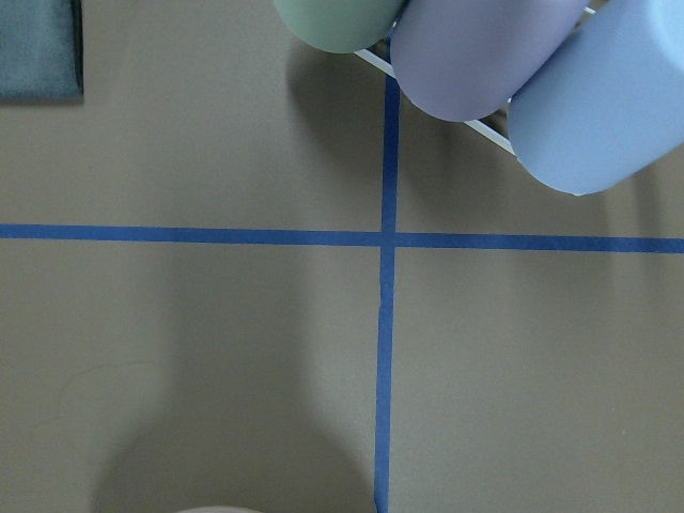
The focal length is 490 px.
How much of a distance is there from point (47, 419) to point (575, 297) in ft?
1.232

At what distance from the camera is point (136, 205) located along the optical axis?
1.130 ft

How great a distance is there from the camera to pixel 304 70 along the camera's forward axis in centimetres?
34.0

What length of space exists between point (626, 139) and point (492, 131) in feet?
0.390

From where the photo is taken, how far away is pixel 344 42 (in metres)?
0.273

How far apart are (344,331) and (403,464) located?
0.325 ft

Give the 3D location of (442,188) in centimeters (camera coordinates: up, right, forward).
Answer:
(4.5, 6.8, 33.7)

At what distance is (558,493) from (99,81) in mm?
424

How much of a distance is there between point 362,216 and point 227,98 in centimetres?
12.4

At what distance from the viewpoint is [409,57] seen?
253 mm

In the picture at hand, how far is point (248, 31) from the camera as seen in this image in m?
0.341

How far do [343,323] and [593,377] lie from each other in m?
0.173

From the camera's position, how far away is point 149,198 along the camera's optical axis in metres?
0.344

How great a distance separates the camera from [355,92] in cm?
33.9

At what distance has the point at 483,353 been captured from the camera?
33.7 cm

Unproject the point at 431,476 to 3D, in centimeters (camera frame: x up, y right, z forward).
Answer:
(-15.1, 6.0, 33.8)

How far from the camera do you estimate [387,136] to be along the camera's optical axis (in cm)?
33.8

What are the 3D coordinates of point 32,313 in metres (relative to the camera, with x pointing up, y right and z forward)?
(-0.041, -0.219, 0.347)
